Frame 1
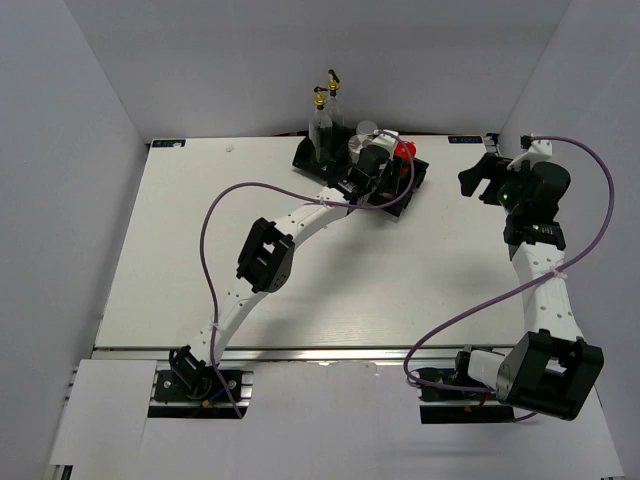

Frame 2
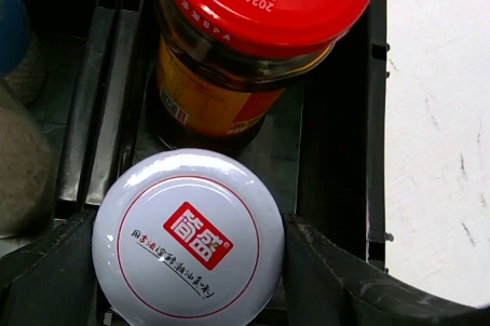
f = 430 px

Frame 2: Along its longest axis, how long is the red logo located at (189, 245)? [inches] 0.8
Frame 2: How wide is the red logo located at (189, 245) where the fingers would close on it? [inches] 0.4
